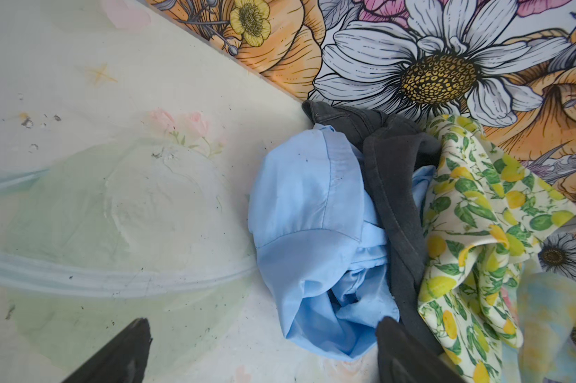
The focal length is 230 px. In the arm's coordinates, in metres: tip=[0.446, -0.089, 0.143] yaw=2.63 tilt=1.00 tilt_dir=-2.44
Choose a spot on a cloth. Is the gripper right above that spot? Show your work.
Cloth: at (472, 203)
Spot straight below the gripper: (188, 327)
Gap right in the picture ≈ 0.217 m
Gap up in the picture ≈ 0.094 m
Picture right, in the arm's axes = (cos(yaw), sin(yaw)) = (cos(2.63), sin(2.63)) = (-0.872, 0.490)
Picture up, in the arm's axes = (-sin(yaw), cos(yaw)) = (-0.490, -0.872)
Move = gap right × picture right + gap up × picture up = 0.217 × (-0.872, 0.490) + 0.094 × (-0.490, -0.872) = (-0.235, 0.024) m
Target = tip + move = (0.446, -0.089) + (-0.235, 0.024) = (0.211, -0.065) m
Length of the move = √((-0.235)² + 0.024²) = 0.236 m
Lined up (within 0.02 m)? 0.236 ≥ 0.02, so no
